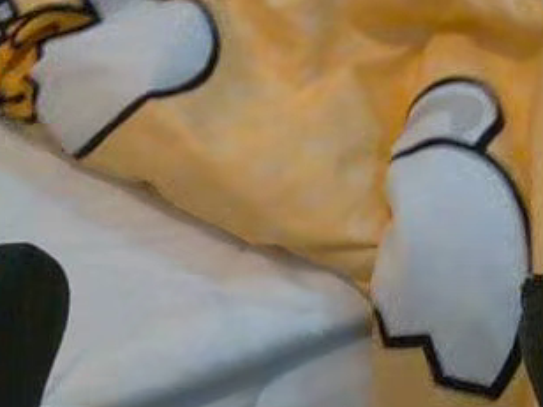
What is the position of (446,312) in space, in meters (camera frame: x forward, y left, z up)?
(0.304, -0.072, -0.046)

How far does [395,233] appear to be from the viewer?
1.032 ft

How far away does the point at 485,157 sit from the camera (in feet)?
1.075

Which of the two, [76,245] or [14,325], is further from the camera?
[76,245]

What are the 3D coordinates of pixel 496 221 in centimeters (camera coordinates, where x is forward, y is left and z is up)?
(31.1, -9.4, -0.8)

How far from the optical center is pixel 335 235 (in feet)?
1.086

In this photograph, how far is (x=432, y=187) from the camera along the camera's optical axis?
1.051 ft

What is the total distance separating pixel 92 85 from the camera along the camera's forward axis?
38.6cm

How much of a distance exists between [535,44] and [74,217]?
246 millimetres

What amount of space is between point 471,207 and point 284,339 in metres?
0.099

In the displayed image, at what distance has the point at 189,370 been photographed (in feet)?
1.021

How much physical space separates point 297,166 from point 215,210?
0.045 meters

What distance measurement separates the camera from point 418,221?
1.029 ft

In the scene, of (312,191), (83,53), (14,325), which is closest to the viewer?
(14,325)

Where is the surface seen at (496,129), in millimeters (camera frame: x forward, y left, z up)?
(338, -102, 33)

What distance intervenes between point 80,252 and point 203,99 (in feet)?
0.332

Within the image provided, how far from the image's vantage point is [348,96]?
396 mm

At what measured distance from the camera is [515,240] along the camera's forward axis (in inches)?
12.08

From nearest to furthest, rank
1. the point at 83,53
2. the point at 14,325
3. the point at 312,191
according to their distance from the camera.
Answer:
the point at 14,325
the point at 312,191
the point at 83,53

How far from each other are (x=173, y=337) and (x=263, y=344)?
0.040m

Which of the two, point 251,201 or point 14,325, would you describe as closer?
point 14,325

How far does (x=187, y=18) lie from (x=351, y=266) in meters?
0.175

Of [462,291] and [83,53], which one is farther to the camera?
[83,53]
